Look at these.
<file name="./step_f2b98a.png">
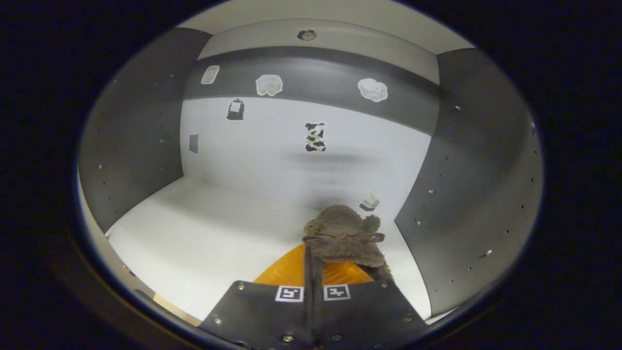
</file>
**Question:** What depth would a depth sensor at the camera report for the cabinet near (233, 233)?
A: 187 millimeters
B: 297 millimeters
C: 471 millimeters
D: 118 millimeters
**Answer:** A: 187 millimeters

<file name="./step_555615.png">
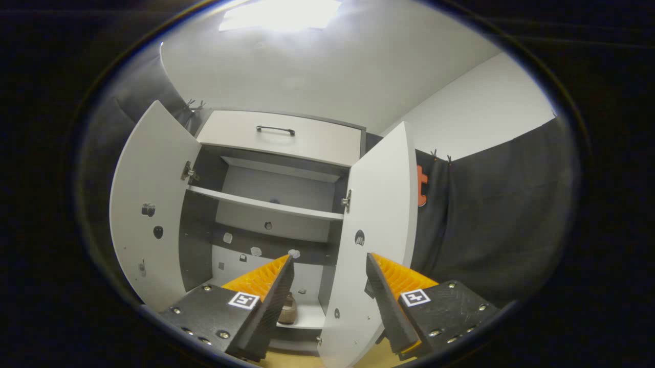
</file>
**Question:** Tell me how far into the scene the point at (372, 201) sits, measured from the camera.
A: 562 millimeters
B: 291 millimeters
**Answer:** B: 291 millimeters

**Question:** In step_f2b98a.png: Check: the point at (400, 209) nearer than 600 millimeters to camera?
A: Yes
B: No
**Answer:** A: Yes

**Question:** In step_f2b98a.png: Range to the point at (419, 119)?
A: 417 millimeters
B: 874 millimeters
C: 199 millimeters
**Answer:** C: 199 millimeters

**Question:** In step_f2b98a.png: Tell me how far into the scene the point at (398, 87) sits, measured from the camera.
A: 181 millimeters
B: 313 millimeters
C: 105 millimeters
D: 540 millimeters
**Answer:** A: 181 millimeters

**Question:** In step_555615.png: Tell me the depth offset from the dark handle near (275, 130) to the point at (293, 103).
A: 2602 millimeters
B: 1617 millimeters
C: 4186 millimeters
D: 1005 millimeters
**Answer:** B: 1617 millimeters

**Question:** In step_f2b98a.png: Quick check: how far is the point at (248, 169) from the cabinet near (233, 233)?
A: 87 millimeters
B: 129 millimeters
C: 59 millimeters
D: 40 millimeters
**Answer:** B: 129 millimeters

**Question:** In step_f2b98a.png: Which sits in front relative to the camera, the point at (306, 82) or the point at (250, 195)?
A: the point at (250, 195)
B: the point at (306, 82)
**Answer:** B: the point at (306, 82)

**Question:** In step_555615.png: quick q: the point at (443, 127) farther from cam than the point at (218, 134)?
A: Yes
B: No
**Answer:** A: Yes

